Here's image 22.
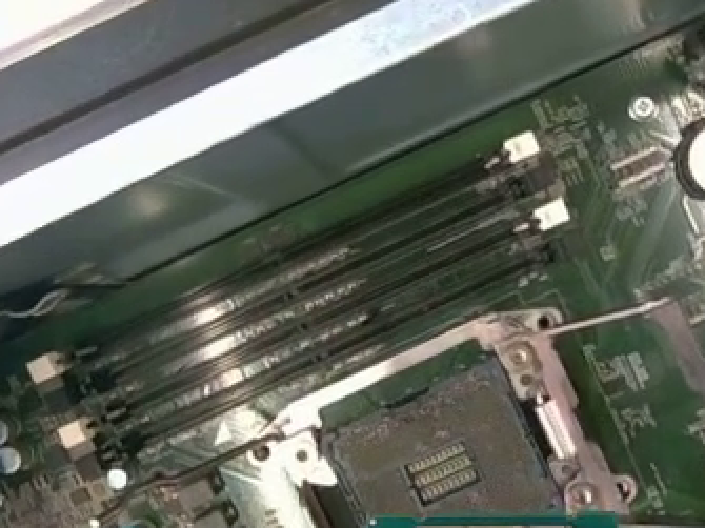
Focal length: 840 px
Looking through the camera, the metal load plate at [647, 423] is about 0.244 m away.
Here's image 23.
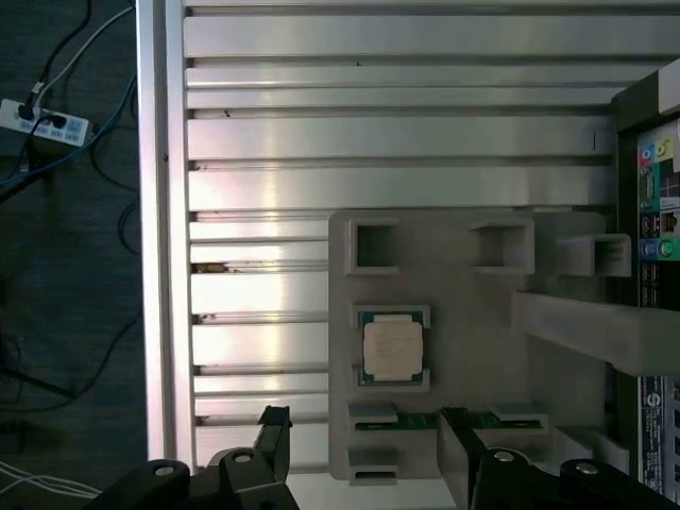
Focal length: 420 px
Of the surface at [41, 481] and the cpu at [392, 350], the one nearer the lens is the cpu at [392, 350].
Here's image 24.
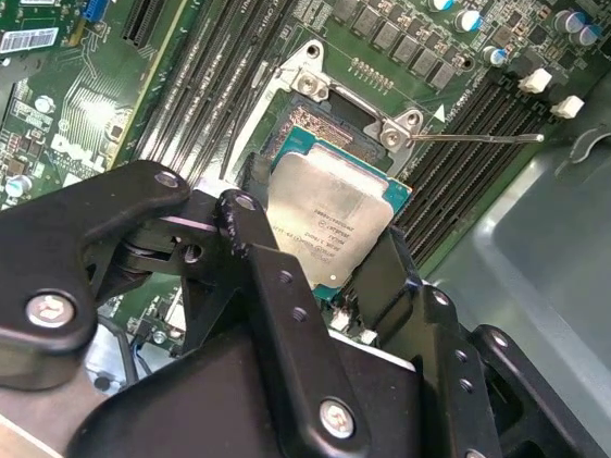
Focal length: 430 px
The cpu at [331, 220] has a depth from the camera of 0.142 m.
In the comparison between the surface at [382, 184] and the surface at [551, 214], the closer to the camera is the surface at [382, 184].
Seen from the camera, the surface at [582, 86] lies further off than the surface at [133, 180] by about 0.108 m.
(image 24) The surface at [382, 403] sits 0.078 m from the camera.
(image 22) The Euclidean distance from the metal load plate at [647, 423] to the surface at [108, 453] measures 0.161 m.
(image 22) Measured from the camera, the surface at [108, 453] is 0.248 m away.
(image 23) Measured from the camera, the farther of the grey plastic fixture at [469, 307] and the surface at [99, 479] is the surface at [99, 479].
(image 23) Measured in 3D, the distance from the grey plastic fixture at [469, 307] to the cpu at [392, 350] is 0.070 m.
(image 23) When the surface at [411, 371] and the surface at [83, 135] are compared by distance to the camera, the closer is the surface at [411, 371].
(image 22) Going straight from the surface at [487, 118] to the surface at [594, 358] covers 0.079 m.
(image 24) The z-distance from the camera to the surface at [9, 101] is 0.194 m.
